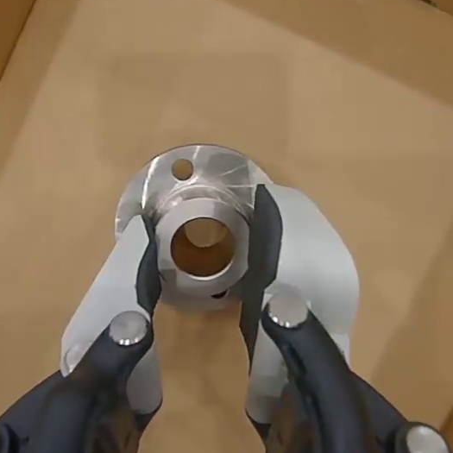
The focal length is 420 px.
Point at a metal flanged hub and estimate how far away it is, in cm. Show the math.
Pixel: (195, 192)
Endpoints: (165, 300), (206, 145)
Apparent size = √((206 - 165)² + (300 - 145)²) = 160 px
Physical size ≈ 5.0 cm
Depth = focal length · physical size / apparent size = 420 · 5.0 / 160 = 13.1 cm
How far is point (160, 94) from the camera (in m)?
0.14
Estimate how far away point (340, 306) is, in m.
0.09
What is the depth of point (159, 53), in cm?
14.4
